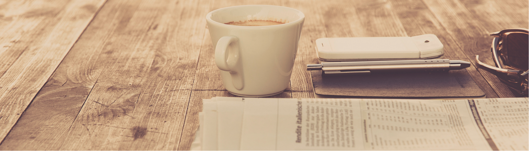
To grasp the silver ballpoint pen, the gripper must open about 0.9 cm.
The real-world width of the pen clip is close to 0.4 cm.
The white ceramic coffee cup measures 7.0 cm across.
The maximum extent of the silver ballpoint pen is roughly 13.8 cm.
